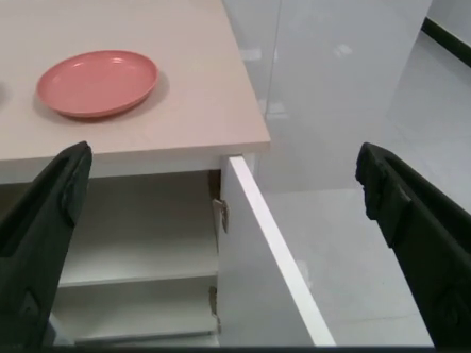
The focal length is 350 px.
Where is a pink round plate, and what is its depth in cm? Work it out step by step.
Location: (101, 81)
Endpoints: (37, 94), (158, 74)
Size in the image = √((158 − 37)² + (94 − 74)²) = 123 px
Physical size ≈ 16.4 cm
Depth = focal length × physical size / size in the image = 350 × 16.4 / 123 = 46.7 cm
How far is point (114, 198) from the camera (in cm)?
79.3
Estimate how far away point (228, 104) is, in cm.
45.6
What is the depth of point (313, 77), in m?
1.022
